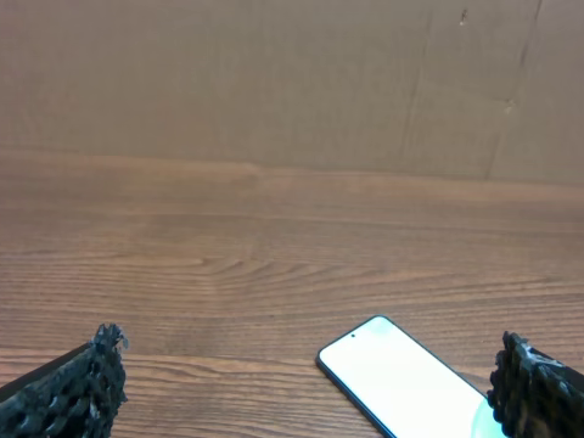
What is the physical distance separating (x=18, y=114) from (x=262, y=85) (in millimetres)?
368

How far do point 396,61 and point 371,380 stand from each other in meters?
0.439

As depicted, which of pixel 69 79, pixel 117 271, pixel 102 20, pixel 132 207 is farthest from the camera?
pixel 69 79

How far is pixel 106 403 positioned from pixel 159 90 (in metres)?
0.560

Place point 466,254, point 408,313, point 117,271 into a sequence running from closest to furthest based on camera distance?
1. point 408,313
2. point 117,271
3. point 466,254

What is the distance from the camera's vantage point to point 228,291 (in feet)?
1.199

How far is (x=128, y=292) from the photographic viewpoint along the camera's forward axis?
359 mm

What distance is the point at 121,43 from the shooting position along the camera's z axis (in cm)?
55.2

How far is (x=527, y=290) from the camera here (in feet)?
1.255

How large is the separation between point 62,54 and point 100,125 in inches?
4.13

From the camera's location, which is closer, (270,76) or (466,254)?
(466,254)

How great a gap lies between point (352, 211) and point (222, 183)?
0.610 ft

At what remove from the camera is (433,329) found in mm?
334

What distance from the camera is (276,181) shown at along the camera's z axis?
571mm

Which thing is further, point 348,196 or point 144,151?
point 144,151

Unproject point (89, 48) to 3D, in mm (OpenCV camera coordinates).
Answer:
(-279, -236, 558)

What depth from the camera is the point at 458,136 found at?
59.5cm

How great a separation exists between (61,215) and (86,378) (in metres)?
0.440

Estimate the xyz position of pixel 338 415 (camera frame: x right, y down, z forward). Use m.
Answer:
(0.032, 0.131, 0.262)

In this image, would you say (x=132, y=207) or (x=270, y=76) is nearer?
(x=132, y=207)

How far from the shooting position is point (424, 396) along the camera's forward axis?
269 mm

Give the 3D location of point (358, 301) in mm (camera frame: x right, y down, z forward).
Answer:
(62, 76, 361)

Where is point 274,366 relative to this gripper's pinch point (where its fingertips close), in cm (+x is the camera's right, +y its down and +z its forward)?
(-1.7, 7.6, 19.9)

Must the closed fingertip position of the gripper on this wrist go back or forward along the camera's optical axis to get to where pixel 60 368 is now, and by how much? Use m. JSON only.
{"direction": "back", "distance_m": 0.018}

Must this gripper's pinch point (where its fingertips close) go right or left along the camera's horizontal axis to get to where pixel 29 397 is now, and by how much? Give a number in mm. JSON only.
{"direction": "left", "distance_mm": 49}

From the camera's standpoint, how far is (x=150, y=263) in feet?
1.302

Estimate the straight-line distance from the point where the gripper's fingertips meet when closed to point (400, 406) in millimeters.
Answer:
203
